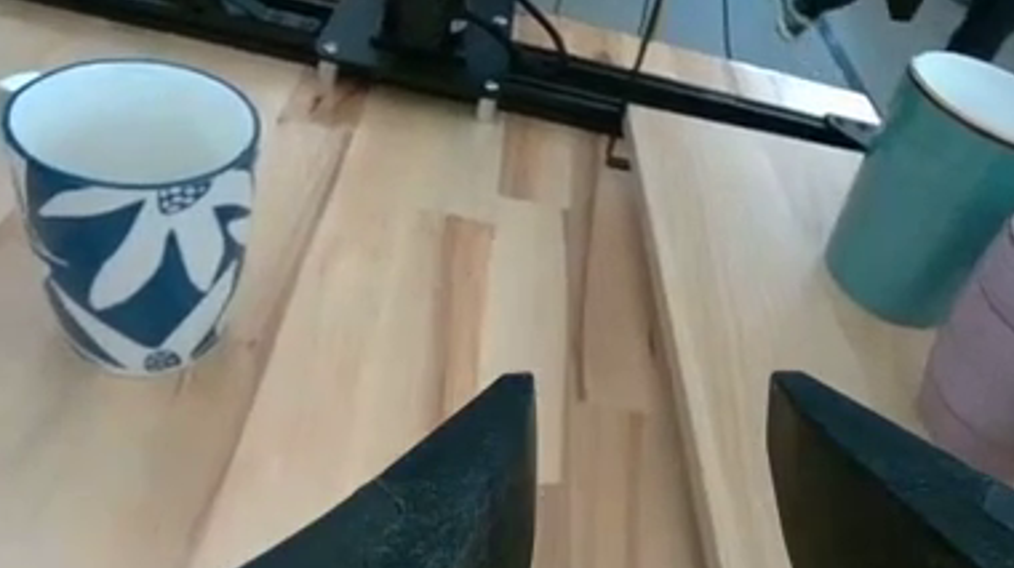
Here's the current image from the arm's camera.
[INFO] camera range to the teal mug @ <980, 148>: 385 mm
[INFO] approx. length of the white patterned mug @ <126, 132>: 126 mm
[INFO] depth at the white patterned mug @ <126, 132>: 346 mm
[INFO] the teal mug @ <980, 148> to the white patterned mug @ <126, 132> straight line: 364 mm
